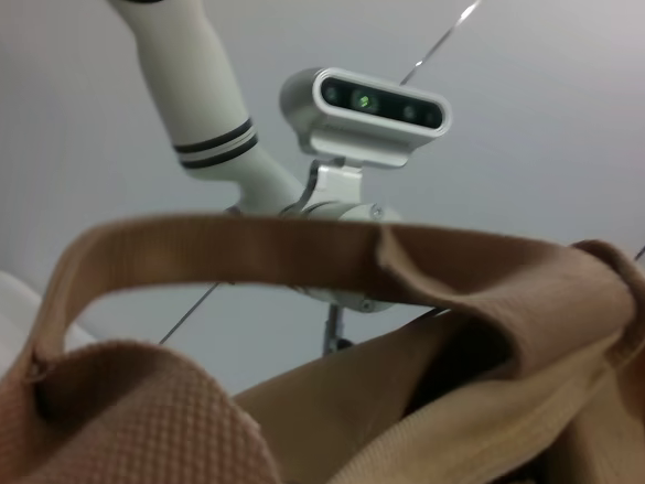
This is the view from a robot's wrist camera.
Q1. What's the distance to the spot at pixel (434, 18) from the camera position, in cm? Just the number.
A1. 86.4

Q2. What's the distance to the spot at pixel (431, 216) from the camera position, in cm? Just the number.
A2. 90.8

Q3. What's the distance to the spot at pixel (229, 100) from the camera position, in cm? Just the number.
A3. 44.2

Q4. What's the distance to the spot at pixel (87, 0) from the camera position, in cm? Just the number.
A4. 80.6

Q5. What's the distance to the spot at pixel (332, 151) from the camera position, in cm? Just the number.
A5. 37.5

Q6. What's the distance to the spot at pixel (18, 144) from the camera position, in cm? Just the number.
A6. 81.5

